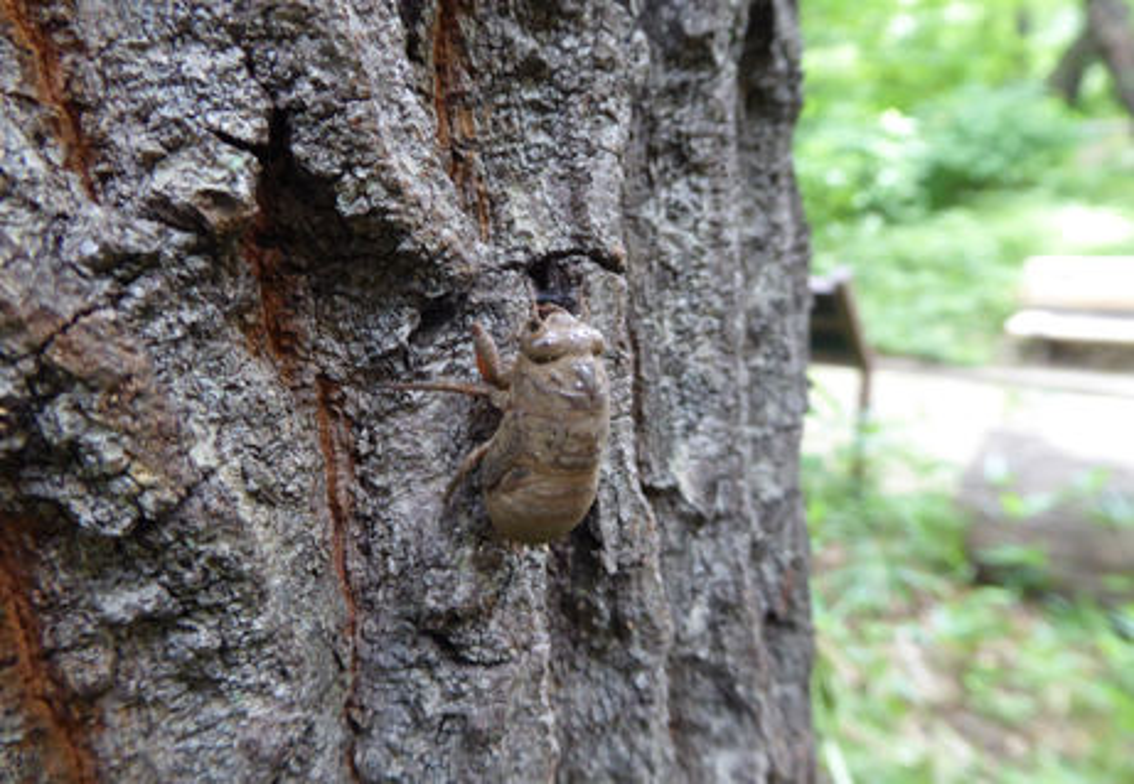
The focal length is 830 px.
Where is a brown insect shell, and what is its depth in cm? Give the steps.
Location: (549, 433)
Endpoints: (527, 541), (571, 315)
Size in the image = √((571 − 527)² + (541 − 315)²) = 230 px
Actual size ≈ 2.9 cm
Depth = focal length × actual size ÷ size in the image = 830 × 2.9 ÷ 230 = 10.5 cm
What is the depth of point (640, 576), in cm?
10.9
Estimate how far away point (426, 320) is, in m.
0.102
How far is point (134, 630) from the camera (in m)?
0.093
